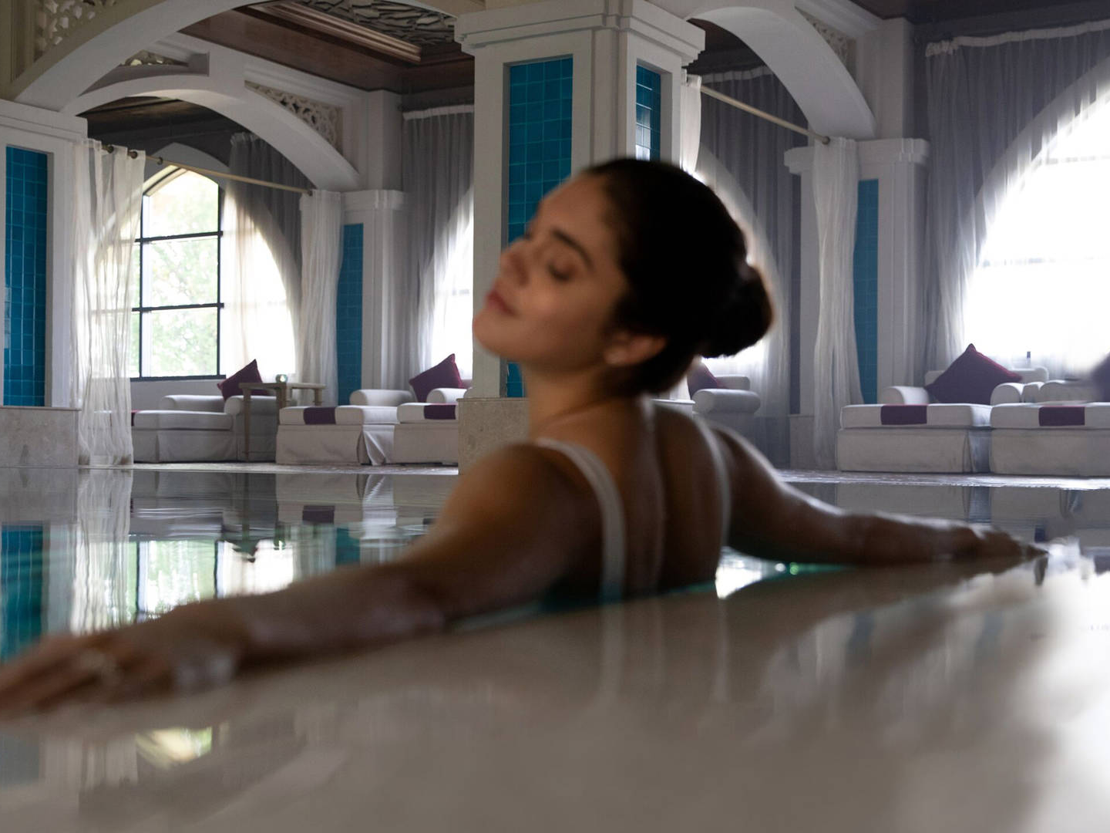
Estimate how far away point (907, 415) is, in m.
8.77
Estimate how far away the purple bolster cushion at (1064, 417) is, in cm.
833.6
